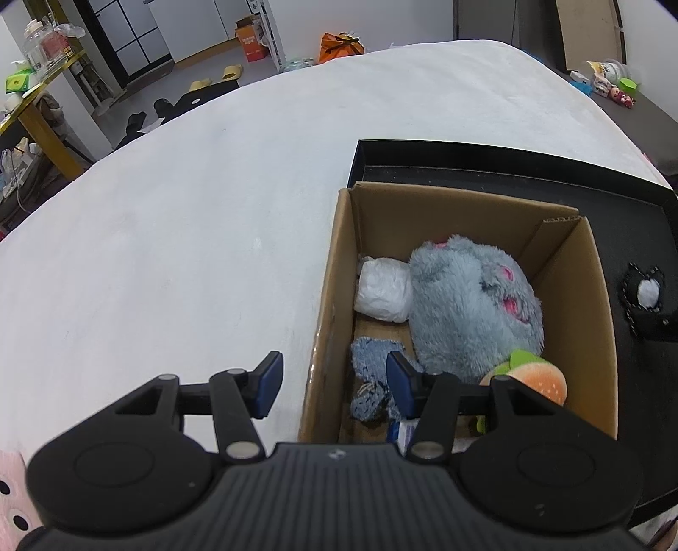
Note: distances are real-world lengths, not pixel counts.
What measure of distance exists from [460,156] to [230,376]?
11.10 inches

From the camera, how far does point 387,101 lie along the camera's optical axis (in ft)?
1.245

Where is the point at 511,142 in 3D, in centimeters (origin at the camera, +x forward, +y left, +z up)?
(30.7, -21.1, 16.7)

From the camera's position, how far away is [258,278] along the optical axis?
27.5 cm

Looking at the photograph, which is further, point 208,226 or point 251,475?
point 208,226

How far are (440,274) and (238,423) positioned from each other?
0.437 ft

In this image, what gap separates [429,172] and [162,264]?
11.60 inches

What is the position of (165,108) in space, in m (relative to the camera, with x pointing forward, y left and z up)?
(1.397, 0.947, 0.977)

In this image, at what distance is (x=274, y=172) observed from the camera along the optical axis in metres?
0.341

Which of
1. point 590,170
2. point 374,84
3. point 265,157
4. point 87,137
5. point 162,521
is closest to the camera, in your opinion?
point 162,521

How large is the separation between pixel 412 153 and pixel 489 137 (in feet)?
0.400

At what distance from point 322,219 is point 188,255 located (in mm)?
145

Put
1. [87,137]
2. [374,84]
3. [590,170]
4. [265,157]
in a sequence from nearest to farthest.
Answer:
[590,170], [265,157], [374,84], [87,137]

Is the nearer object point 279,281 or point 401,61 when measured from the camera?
point 279,281

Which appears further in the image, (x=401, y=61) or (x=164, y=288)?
(x=401, y=61)

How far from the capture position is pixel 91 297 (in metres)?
0.312

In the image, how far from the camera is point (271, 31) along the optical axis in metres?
1.122

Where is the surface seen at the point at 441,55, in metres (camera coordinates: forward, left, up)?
(0.433, -0.192, 0.404)

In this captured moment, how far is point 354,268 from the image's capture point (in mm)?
194

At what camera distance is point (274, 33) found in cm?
111.1

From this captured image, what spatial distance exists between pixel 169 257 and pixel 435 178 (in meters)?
0.289

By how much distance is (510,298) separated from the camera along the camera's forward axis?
15.7 cm

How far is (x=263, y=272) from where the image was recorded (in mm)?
277
